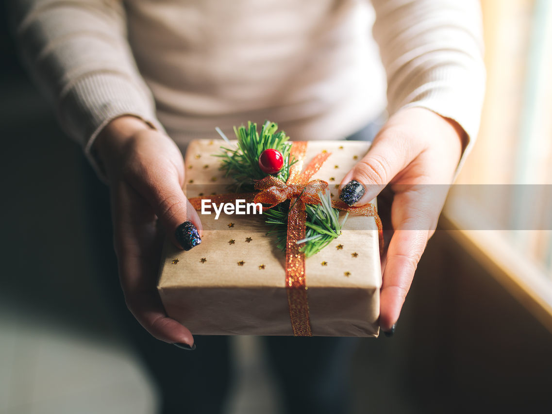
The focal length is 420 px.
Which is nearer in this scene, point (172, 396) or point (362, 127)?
point (362, 127)

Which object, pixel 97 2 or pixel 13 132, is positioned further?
pixel 13 132

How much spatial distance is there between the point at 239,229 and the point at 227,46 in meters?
0.32

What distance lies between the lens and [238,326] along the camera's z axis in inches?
18.2

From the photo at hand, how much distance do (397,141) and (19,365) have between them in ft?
4.26

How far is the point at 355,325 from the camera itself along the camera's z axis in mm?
442

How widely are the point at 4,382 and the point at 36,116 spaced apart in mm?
1292

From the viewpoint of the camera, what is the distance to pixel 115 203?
51 cm

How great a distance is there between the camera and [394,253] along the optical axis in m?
0.44

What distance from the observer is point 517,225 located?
36.0 inches

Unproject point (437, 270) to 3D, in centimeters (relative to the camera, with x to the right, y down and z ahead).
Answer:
(40, 16, 106)

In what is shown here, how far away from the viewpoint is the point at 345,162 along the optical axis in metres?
0.52

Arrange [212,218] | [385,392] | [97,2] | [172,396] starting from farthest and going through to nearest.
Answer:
[385,392] > [172,396] > [97,2] > [212,218]

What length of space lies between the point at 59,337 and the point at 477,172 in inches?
51.3

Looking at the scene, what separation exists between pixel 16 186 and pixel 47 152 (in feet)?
0.82

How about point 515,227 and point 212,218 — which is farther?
point 515,227

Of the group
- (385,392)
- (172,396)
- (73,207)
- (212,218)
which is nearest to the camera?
(212,218)

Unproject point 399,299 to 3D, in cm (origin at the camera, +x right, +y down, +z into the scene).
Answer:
(12, 9, 42)

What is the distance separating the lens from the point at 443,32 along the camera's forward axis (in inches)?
20.8

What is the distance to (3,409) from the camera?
44.7 inches

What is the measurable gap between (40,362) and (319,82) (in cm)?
117

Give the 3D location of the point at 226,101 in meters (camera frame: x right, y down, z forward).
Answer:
(-0.08, -0.17, 0.67)

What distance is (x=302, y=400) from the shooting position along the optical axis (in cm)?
97
